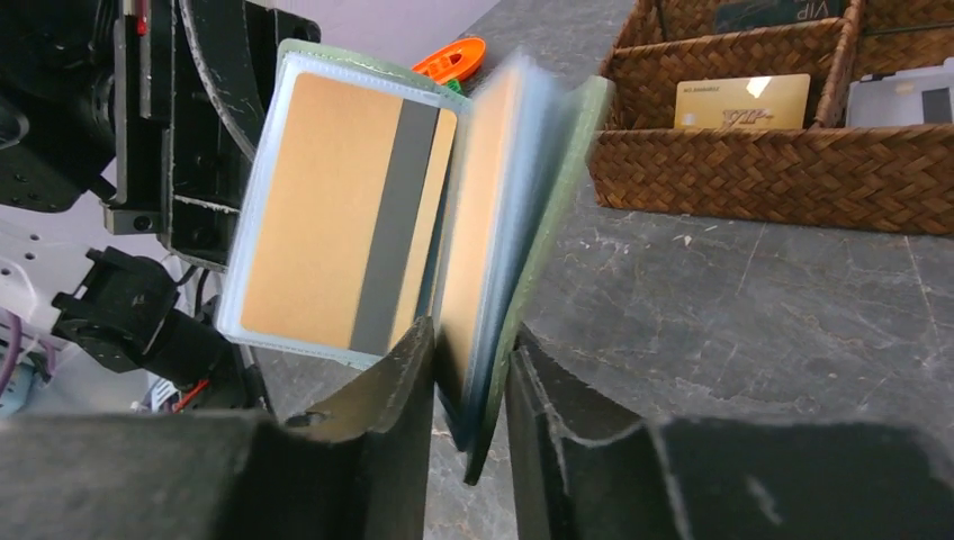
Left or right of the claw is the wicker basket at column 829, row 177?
right
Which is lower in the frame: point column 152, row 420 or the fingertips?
point column 152, row 420
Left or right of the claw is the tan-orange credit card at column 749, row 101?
right
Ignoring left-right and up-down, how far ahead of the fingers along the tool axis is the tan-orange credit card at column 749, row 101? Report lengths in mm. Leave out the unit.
227
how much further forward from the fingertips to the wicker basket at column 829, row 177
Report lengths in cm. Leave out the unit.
12.7
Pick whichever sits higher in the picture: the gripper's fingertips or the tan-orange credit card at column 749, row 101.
the tan-orange credit card at column 749, row 101
